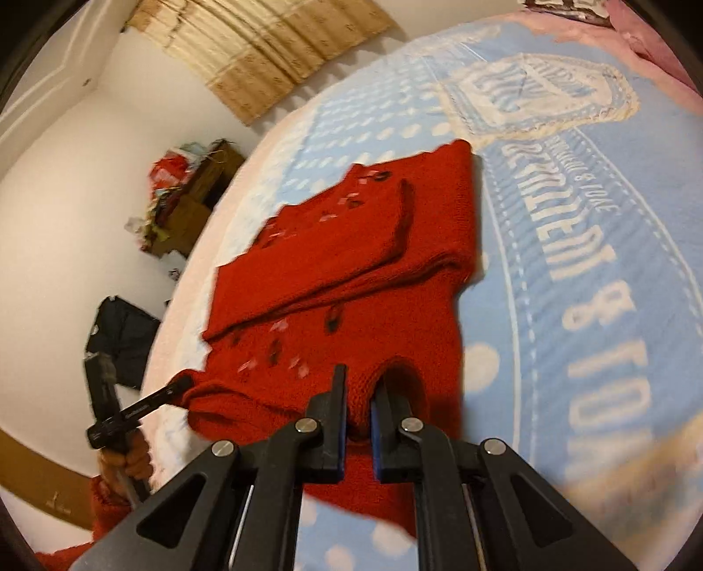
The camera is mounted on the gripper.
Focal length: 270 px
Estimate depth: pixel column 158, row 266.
1938 mm
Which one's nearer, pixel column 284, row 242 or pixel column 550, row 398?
Pixel column 550, row 398
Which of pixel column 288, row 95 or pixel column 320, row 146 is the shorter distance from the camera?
Pixel column 320, row 146
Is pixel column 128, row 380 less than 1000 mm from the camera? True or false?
False
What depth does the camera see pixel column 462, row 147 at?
213 mm
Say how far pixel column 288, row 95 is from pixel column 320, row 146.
1918 mm
